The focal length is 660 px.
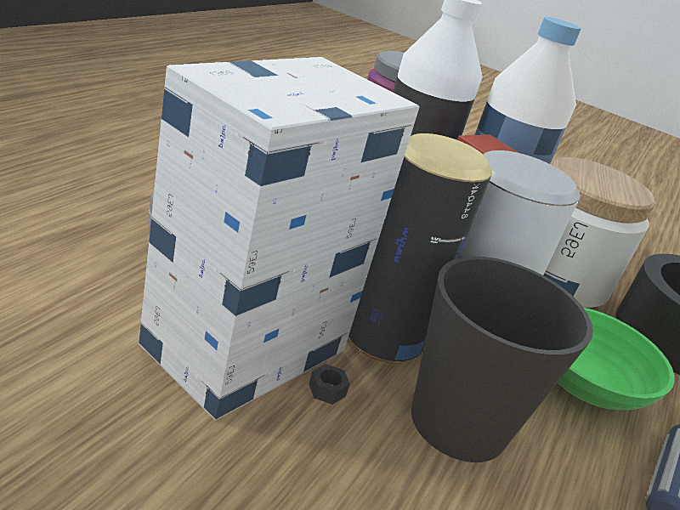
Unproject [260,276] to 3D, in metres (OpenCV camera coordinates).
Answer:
(-0.036, 0.010, 0.299)

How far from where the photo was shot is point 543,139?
20.96 inches

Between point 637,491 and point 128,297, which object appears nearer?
point 637,491

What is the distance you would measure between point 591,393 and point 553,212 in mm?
113

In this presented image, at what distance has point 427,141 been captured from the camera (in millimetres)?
363

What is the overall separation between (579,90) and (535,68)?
2.151 feet

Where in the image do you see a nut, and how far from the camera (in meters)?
(326, 389), 0.361 meters

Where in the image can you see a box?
(264, 219)

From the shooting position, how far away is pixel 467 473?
34.6cm

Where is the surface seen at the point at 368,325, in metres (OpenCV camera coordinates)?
(0.017, 0.042, 0.395)

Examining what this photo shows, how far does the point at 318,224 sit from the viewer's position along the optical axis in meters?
0.312

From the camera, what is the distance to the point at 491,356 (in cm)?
30.5

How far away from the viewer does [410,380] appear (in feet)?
1.307

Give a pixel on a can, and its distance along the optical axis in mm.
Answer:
(418, 244), 359 mm

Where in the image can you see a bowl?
[618,367]

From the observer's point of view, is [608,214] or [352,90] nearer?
[352,90]

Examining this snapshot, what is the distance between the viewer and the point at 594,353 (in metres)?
0.459

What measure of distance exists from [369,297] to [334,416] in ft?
0.237

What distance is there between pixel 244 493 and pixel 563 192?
0.240 m

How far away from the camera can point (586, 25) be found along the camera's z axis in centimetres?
107.0
